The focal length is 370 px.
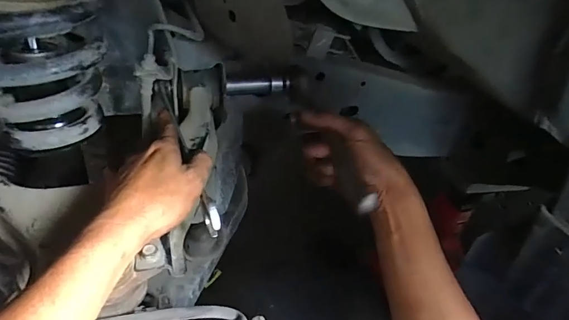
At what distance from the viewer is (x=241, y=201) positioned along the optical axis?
0.63 m

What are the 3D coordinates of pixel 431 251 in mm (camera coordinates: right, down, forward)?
(146, 91, 369)

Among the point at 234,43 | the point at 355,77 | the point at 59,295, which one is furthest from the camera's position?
the point at 355,77

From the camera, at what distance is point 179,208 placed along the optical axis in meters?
0.31

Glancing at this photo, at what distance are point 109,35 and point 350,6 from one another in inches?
11.06

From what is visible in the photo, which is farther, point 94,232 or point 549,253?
point 549,253

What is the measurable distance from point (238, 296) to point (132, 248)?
0.91 meters

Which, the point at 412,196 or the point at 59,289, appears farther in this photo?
the point at 412,196

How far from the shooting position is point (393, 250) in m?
0.38

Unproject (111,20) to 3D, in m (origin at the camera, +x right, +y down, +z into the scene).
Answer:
(-0.193, -0.157, 0.417)

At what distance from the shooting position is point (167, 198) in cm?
30.1

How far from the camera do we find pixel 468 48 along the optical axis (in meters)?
0.42

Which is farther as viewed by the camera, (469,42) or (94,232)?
(469,42)

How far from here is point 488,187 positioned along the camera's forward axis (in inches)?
24.90

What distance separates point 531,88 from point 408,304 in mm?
242

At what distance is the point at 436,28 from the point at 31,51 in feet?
1.40

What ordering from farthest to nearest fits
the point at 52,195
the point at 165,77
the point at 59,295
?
the point at 165,77, the point at 52,195, the point at 59,295

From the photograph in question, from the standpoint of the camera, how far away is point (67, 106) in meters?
0.33

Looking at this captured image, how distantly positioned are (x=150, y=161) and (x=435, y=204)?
664 mm

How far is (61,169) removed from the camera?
1.344 feet

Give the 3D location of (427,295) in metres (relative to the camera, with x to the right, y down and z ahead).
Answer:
(0.134, 0.127, 0.349)

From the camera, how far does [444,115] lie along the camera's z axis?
0.67 metres

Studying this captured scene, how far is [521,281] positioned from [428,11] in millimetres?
340
